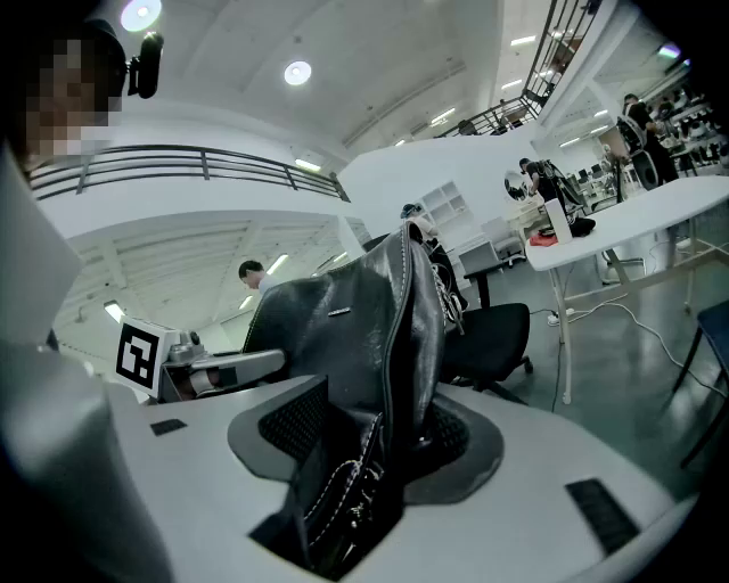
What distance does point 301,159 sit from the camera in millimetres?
5130

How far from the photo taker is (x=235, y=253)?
2.639 metres

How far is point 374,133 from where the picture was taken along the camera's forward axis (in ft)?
17.087

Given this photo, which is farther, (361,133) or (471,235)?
(361,133)

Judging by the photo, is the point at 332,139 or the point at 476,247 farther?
the point at 332,139

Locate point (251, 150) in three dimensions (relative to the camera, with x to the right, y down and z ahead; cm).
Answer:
(-202.3, -252.2, 219.1)

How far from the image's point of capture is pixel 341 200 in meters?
3.631

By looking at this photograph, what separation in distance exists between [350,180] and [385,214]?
131.7 centimetres

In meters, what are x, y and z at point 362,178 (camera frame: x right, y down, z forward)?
(-0.052, -2.665, 3.563)

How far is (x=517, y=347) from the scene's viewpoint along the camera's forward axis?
1.699 ft

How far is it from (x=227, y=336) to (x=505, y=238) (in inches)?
305.27

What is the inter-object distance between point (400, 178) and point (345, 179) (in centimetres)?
141.7

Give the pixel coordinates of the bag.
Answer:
(343, 331)

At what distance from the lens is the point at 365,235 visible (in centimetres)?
399.6

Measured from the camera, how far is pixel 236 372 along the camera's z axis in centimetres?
16.6

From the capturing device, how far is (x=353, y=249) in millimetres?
3225

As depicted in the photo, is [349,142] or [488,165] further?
[349,142]

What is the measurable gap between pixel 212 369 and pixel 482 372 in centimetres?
72.8
